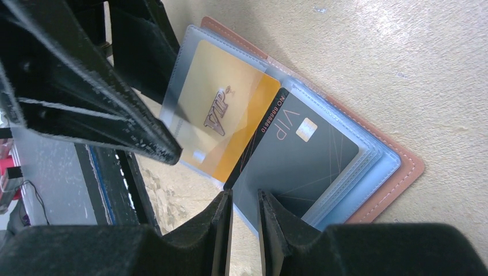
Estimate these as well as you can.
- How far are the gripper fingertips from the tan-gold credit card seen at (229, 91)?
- 0.067 meters
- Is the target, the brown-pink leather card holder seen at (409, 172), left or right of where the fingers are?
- right
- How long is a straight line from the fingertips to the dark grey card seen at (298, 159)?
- 0.040 meters
